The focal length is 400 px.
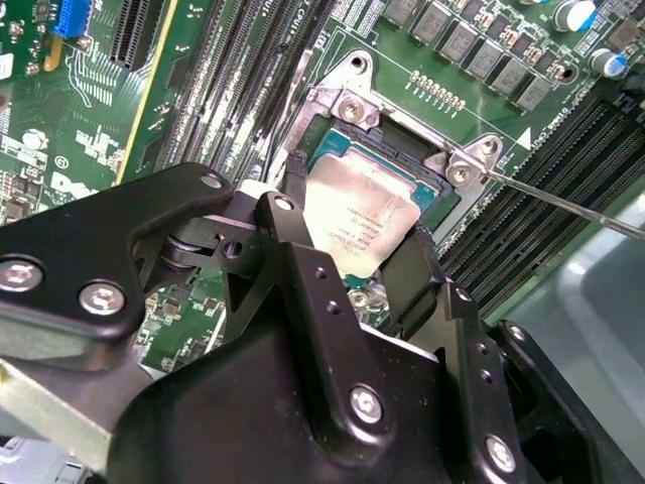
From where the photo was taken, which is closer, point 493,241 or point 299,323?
point 299,323

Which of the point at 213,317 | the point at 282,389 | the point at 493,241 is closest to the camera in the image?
the point at 282,389

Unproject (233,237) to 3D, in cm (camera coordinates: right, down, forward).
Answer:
(-2.2, -0.1, 10.3)

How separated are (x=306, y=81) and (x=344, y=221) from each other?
50mm

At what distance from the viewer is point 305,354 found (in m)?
0.07

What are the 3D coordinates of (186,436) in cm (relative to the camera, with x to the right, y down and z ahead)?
(-1.7, 2.6, 5.2)

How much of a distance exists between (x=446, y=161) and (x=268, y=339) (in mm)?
104

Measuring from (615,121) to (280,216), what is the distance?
0.12 m

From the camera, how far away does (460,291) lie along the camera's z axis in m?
0.12

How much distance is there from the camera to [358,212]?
0.469 ft

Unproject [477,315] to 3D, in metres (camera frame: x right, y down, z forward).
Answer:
(0.044, 0.021, 0.113)

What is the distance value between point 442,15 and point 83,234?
0.11m

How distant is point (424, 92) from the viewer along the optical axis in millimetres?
136

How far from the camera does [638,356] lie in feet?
0.43

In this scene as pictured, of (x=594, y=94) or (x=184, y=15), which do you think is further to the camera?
(x=594, y=94)

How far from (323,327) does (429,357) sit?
0.03 m

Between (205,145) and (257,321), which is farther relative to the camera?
(205,145)

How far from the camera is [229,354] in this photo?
0.07 m

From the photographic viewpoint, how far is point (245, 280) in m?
0.11

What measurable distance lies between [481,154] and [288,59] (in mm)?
76

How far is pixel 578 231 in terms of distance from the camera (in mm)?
161

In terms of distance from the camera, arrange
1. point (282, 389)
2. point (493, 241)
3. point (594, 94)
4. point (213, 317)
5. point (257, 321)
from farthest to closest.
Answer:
point (213, 317) > point (493, 241) > point (594, 94) > point (257, 321) > point (282, 389)

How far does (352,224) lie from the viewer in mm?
145
